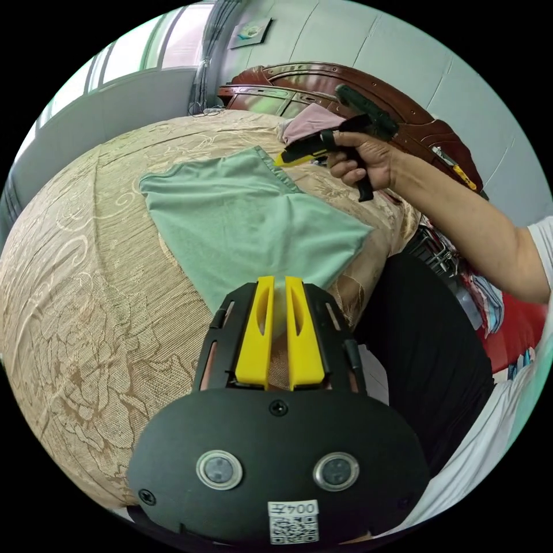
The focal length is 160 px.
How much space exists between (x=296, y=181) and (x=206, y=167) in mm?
250

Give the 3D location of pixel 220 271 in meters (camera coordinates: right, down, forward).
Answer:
(-0.073, -0.013, 0.200)

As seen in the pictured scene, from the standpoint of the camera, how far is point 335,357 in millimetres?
68

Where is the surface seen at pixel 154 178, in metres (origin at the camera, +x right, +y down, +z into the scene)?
(-0.279, -0.234, 0.260)

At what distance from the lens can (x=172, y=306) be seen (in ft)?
0.564

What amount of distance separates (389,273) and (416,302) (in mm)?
101

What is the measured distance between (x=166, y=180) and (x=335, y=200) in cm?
42.5

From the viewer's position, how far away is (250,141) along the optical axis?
22.60 inches

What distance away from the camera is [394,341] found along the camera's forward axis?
0.923 feet

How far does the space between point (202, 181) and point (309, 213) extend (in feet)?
0.825

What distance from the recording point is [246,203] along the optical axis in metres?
0.278

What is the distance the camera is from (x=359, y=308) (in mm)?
268

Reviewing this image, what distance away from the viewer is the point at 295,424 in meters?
0.041

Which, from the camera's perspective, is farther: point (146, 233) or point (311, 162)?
point (311, 162)

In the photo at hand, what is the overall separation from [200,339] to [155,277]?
10.9 cm

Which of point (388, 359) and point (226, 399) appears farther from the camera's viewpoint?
point (388, 359)

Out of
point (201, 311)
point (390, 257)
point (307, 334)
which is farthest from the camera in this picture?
point (390, 257)

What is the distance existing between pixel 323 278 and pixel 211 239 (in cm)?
17.0

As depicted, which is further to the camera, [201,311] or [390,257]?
[390,257]

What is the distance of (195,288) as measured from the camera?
19.1 centimetres

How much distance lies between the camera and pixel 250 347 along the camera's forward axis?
0.073m

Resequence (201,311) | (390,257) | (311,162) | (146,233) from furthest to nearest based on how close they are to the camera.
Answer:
(311,162), (390,257), (146,233), (201,311)

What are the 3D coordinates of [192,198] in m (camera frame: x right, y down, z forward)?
(-0.166, -0.162, 0.268)
